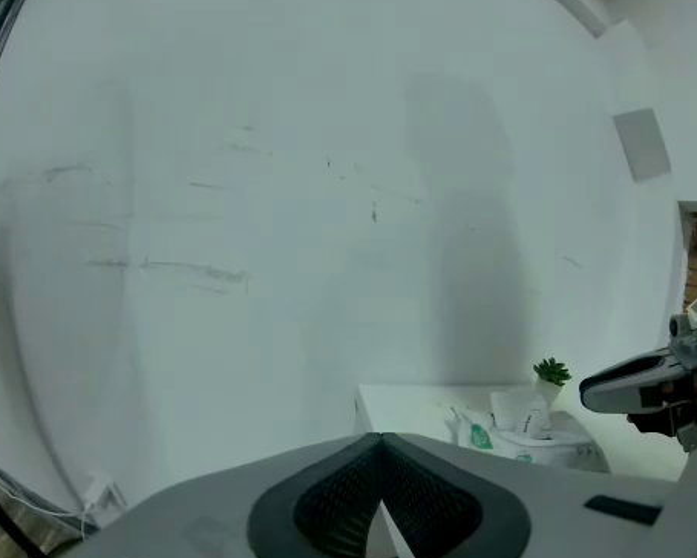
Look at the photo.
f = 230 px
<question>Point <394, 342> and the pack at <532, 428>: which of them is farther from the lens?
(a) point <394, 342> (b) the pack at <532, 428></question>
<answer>(a)</answer>
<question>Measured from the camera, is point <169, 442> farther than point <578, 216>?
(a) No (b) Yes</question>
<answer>(a)</answer>
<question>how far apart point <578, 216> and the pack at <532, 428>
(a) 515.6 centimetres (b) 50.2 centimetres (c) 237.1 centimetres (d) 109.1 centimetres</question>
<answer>(b)</answer>
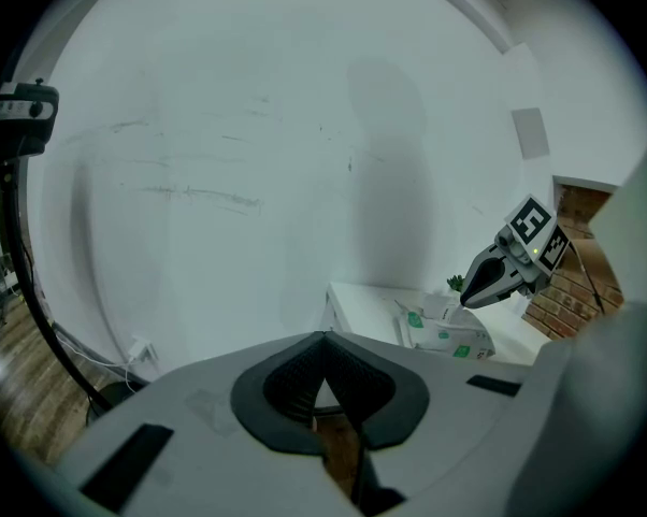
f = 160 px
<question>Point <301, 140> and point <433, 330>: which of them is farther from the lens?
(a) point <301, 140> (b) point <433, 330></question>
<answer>(a)</answer>
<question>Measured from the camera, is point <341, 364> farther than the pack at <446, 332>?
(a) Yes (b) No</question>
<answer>(b)</answer>
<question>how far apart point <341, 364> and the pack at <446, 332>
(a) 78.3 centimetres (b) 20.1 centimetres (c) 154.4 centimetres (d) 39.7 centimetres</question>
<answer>(b)</answer>
